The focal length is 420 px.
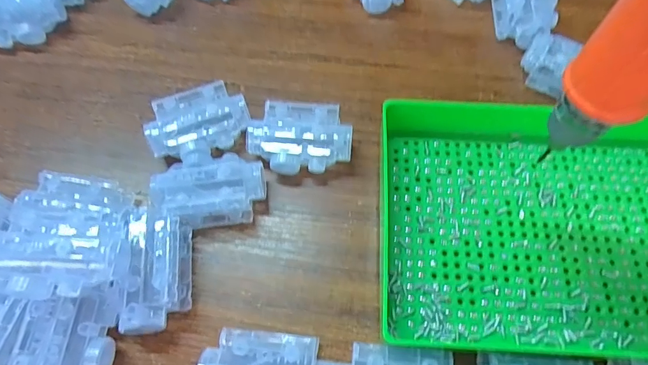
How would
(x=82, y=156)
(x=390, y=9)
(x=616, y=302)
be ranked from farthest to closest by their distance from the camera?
(x=390, y=9) → (x=82, y=156) → (x=616, y=302)

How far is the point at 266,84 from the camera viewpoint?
12.66 inches

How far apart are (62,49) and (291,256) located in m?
0.255

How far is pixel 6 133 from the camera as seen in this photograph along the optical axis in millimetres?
300

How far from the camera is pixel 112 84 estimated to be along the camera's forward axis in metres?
0.321

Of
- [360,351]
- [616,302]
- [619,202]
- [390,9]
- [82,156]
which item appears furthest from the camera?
[390,9]

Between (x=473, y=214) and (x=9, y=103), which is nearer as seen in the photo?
(x=473, y=214)

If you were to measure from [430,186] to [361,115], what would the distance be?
0.247 ft

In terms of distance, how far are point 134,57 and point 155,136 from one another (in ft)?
0.325

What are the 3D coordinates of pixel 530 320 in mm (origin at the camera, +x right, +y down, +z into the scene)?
(116, 77, 233)

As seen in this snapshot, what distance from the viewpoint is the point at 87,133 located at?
0.301 meters

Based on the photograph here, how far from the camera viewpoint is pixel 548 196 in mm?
265

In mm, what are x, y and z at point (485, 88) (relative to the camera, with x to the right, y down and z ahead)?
(124, -72, 320)

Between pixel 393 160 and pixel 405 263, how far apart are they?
0.070 m

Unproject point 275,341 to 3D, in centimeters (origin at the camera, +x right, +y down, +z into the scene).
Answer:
(-2.6, 8.4, 22.0)

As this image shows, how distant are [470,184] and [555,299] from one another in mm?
82

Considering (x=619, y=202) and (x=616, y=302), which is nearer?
(x=616, y=302)

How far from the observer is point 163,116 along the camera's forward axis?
0.278 metres

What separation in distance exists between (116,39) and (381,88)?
0.719ft

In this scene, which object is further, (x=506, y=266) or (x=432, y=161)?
(x=432, y=161)

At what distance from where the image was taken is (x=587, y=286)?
0.240 metres

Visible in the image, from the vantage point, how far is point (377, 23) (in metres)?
0.347

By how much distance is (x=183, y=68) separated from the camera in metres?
0.328
